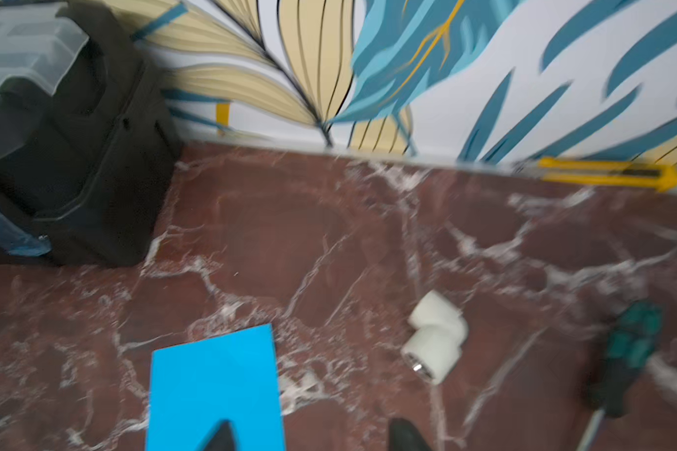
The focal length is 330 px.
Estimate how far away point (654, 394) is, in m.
0.269
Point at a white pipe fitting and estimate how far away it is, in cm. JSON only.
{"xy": [432, 349], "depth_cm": 27.0}
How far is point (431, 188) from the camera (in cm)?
38.6
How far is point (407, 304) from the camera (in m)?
0.324
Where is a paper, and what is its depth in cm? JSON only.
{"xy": [212, 378], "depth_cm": 30.9}
